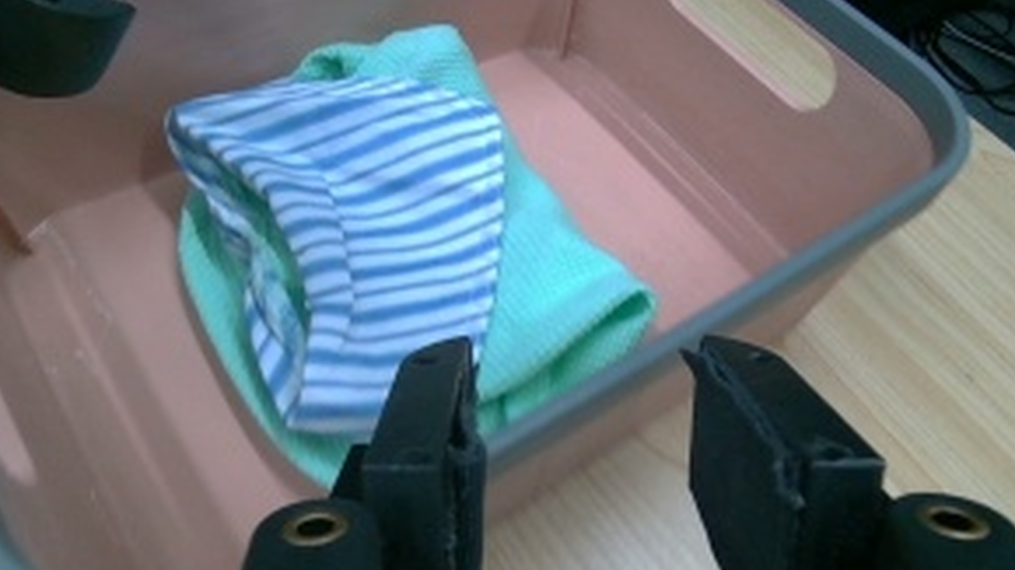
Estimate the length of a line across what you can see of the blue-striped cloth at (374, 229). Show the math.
Physical span ~ 8.6 cm
Edge pixels: (250, 278), (501, 180)
Apparent span = sqrt((501 - 250)**2 + (278 - 180)**2) = 269 px
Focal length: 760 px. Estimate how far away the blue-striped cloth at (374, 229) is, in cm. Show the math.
Distance from the camera = focal length * physical span / apparent span = 760 * 8.6 / 269 = 24.3 cm
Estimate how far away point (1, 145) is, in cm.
23.4
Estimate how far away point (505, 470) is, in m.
0.15
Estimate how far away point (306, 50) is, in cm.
28.3
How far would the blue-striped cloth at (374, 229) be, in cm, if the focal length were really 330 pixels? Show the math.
Distance from the camera = focal length * physical span / apparent span = 330 * 8.6 / 269 = 10.6 cm
